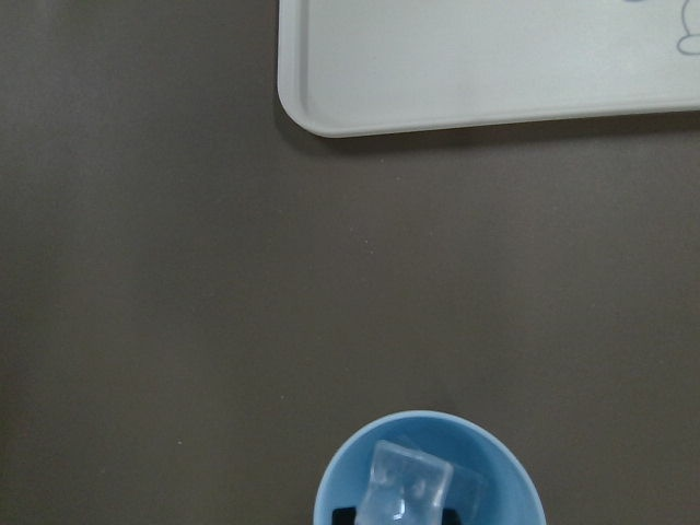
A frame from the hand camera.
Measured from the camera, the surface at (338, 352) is 10.4 inches away.
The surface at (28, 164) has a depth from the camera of 12.4 inches.
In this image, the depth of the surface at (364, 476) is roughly 7.5 inches.
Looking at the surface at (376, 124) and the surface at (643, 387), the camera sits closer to the surface at (643, 387).
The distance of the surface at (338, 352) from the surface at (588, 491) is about 5.3 inches.
